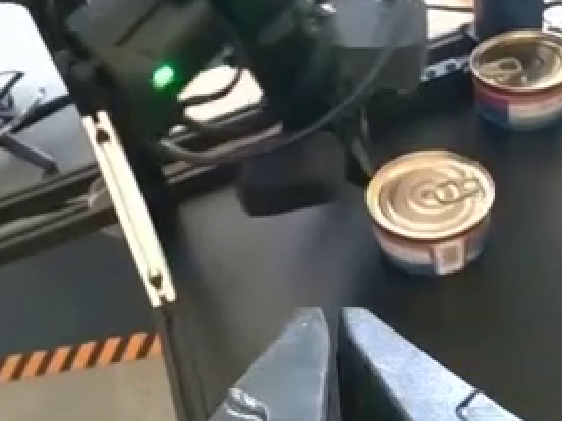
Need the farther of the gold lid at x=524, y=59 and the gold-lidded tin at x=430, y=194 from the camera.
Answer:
The gold lid.
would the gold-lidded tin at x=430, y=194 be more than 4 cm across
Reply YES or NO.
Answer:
YES.
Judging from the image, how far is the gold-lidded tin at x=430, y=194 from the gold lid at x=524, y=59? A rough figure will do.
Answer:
7 in.
